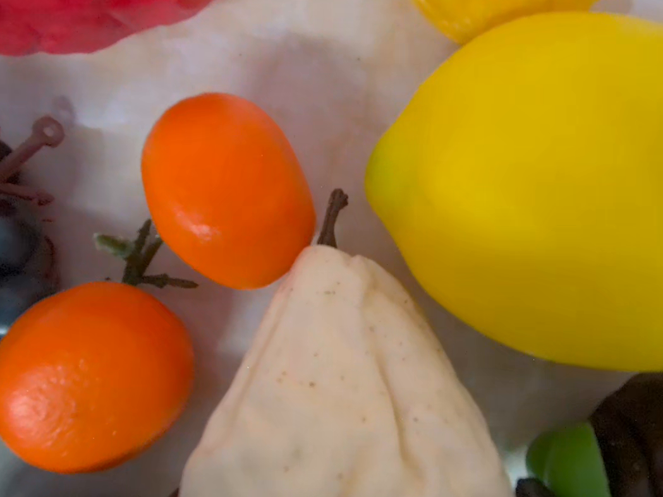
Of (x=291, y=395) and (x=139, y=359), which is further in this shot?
(x=139, y=359)

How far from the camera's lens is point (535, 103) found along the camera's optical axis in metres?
0.067

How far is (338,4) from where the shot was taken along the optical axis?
12.5cm

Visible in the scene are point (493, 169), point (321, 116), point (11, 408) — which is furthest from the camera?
point (321, 116)

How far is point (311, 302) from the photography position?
86mm

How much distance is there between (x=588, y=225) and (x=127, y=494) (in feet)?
0.451

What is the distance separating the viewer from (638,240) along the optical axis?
0.216 feet

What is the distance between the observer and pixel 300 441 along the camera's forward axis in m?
0.070

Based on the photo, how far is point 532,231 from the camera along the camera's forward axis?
0.070 metres

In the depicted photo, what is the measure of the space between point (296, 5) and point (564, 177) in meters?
0.094

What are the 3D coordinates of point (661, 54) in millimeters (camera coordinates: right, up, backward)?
(52, 28, -64)

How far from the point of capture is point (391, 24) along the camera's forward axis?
0.124m

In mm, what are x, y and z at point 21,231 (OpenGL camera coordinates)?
(-74, 4, -107)

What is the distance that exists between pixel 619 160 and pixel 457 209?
26 millimetres

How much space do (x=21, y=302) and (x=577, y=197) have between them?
123 mm

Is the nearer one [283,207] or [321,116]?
[283,207]

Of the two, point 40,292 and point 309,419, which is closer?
point 309,419

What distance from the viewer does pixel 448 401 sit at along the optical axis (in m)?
0.077

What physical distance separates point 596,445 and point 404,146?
0.070 metres

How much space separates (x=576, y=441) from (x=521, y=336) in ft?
0.090

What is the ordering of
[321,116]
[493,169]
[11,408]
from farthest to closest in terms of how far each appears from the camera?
[321,116] > [11,408] > [493,169]

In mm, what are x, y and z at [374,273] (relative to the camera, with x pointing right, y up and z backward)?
(10, -5, -94)

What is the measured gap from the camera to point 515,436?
0.382 ft
